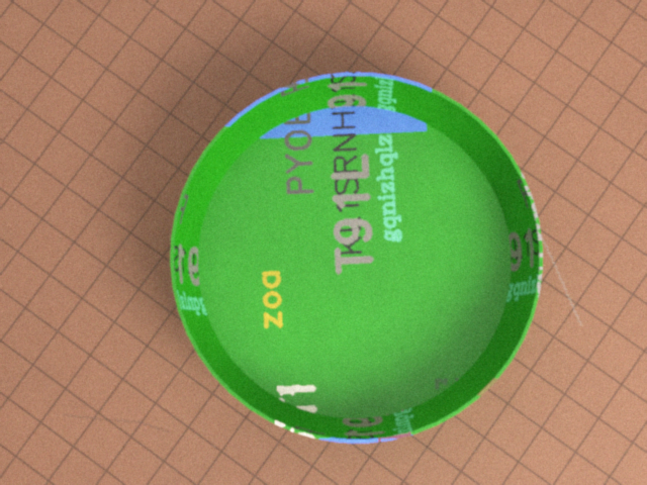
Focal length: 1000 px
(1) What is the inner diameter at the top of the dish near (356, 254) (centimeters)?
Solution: 11.9
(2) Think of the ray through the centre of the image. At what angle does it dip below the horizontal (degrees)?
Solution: 84
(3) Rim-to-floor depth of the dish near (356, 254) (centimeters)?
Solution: 2.2
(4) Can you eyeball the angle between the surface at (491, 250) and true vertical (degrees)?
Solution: 90
